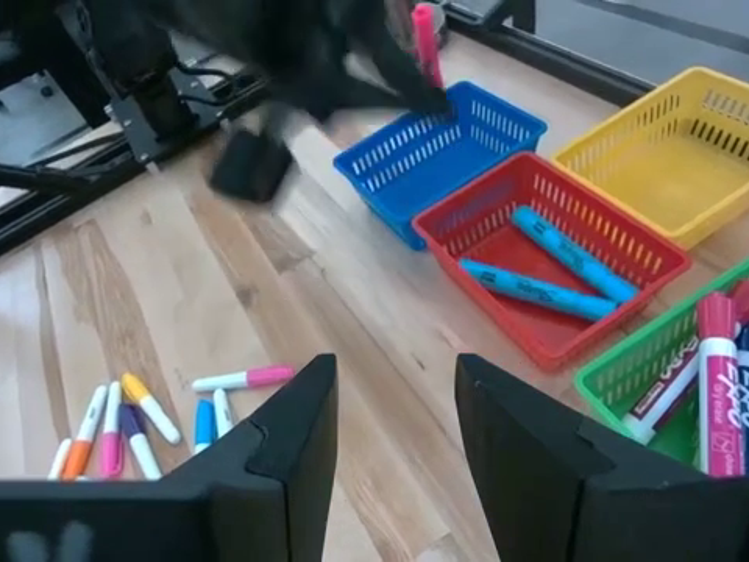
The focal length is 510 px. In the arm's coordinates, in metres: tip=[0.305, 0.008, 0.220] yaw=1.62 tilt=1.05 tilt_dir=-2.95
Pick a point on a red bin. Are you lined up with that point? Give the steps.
Red bin: at (473, 211)
Going straight down, the gripper lands: below the image
Error right in the image: about 0.041 m
Error up in the image: about 0.243 m
Image right, in the arm's axes = (cos(yaw), sin(yaw)) = (cos(1.62), sin(1.62)) = (-0.049, 0.999)
Image up, in the arm's axes = (-sin(yaw), cos(yaw)) = (-0.999, -0.049)
Move = error right * image right + error up * image up = 0.041 * (-0.049, 0.999) + 0.243 * (-0.999, -0.049) = (-0.245, 0.029) m
Goal = tip + move = (0.305, 0.008) + (-0.245, 0.029) = (0.060, 0.037) m
Length of the move = sqrt((-0.245)^2 + 0.029^2) = 0.247 m
Lined up (within 0.02 m)? 0.247 >= 0.02, so no
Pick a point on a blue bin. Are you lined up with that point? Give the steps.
Blue bin: at (433, 133)
Going straight down, the gripper lands: below the image
Error right in the image: about 0.020 m
Error up in the image: about 0.364 m
Image right, in the arm's axes = (cos(yaw), sin(yaw)) = (cos(1.62), sin(1.62)) = (-0.049, 0.999)
Image up, in the arm's axes = (-sin(yaw), cos(yaw)) = (-0.999, -0.049)
Move = error right * image right + error up * image up = 0.020 * (-0.049, 0.999) + 0.364 * (-0.999, -0.049) = (-0.365, 0.002) m
Goal = tip + move = (0.305, 0.008) + (-0.365, 0.002) = (-0.060, 0.010) m
Length of the move = sqrt((-0.365)^2 + 0.002^2) = 0.365 m
Lined up (within 0.02 m)? 0.365 >= 0.02, so no
